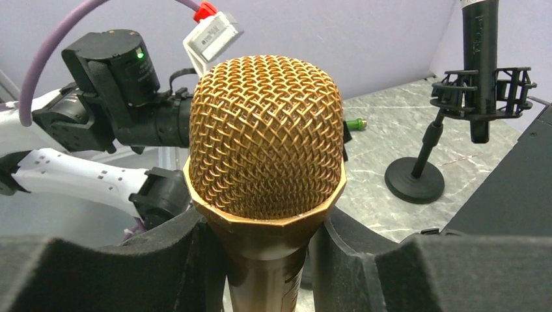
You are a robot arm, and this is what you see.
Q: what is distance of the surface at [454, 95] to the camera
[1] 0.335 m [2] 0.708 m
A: [1]
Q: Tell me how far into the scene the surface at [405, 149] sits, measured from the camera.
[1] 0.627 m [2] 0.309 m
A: [1]
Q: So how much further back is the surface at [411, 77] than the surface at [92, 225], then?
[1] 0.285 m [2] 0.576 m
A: [1]
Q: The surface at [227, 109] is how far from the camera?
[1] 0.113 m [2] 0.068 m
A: [2]
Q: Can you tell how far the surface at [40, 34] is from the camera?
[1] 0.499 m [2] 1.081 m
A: [1]
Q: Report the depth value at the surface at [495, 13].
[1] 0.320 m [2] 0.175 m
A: [1]
